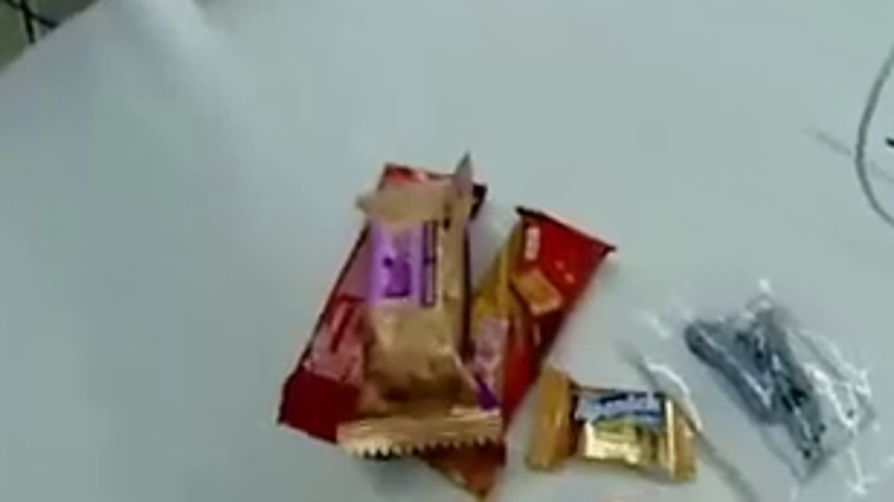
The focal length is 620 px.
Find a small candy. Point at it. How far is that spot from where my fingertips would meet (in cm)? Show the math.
Where the fingertips would meet: at (594, 494), depth ~ 12.8 cm
Small candy: at (634, 430), depth ~ 15.3 cm
Ahead = object depth - fingertip depth = 15.3 - 12.8 = 2.5 cm
Right of the fingertips ~ 1.2 cm
Down from the fingertips ~ -0.7 cm
Total distance = sqrt(ahead**2 + right**2 + down**2) = sqrt(2.5**2 + 1.2**2 + (-0.7)**2) = 2.9 cm
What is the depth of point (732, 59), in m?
0.262
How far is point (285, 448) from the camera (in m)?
0.159
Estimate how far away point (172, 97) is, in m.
0.266
